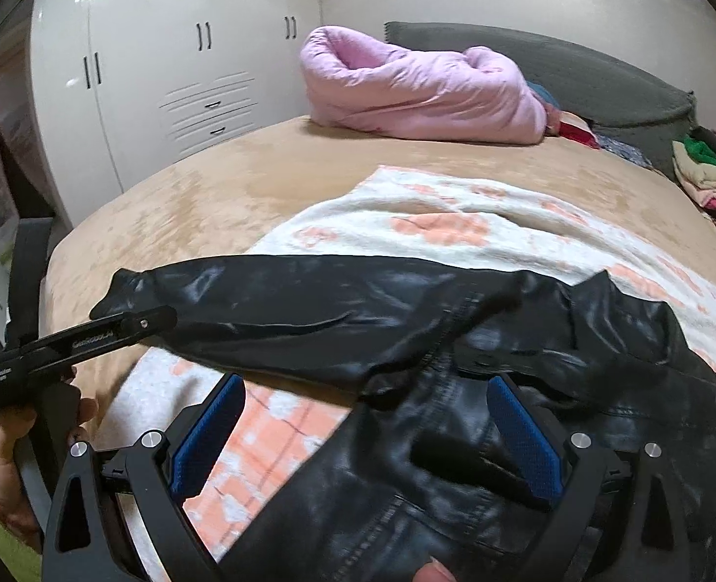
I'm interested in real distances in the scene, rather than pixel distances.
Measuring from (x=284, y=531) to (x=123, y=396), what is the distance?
0.204 metres

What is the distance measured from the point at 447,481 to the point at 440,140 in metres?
0.890

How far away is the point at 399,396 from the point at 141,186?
100.3 centimetres

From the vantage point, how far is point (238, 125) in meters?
1.834

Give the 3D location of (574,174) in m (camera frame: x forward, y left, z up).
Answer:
(0.652, -0.622, 0.337)

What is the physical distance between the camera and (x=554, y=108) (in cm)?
93.3

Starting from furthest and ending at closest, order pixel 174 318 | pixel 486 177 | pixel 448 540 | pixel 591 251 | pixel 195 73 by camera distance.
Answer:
pixel 195 73 > pixel 486 177 > pixel 591 251 > pixel 174 318 > pixel 448 540

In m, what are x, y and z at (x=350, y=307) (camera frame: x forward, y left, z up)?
(0.276, 0.007, -0.015)

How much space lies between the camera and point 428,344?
0.236 m

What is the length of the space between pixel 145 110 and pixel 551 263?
2.070 m

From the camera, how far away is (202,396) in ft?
0.726

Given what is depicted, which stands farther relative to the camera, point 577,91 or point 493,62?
point 577,91

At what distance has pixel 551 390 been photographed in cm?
17.7

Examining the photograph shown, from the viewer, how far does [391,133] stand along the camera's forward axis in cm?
84.0

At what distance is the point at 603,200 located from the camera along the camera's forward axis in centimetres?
53.0

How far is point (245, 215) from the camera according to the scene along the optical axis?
1.591ft

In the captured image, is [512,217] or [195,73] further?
[195,73]

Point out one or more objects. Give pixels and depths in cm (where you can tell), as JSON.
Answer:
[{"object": "black leather jacket", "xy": [540, 392], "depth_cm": 18.1}, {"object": "rolled pink duvet", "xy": [418, 93], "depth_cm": 71.3}, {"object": "grey headboard", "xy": [588, 73]}]
